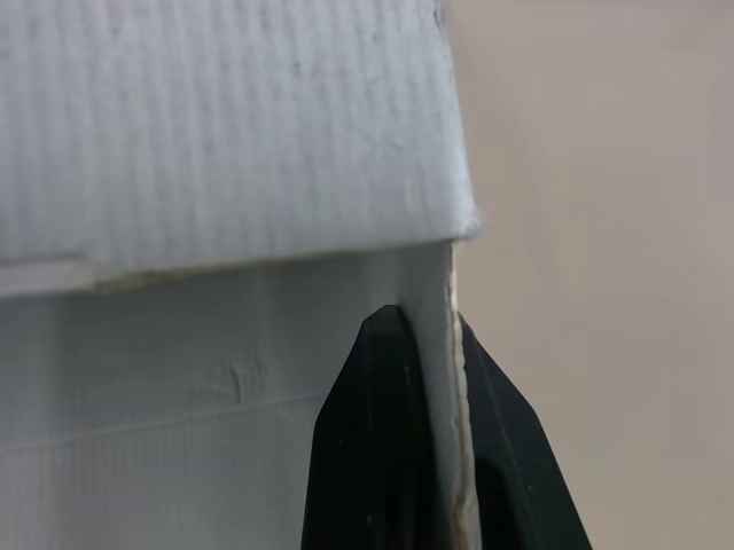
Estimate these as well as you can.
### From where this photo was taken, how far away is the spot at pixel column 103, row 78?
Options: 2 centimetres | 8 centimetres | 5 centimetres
8 centimetres

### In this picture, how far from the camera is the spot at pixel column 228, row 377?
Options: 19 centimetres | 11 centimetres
11 centimetres

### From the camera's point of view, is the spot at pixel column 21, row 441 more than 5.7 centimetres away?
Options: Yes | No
Yes

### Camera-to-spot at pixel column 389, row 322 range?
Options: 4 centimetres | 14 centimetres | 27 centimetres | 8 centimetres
8 centimetres

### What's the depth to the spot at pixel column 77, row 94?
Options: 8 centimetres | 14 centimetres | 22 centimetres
8 centimetres

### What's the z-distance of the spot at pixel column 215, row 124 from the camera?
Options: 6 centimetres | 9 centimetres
9 centimetres

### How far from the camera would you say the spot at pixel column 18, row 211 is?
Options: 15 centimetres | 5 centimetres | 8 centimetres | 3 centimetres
8 centimetres

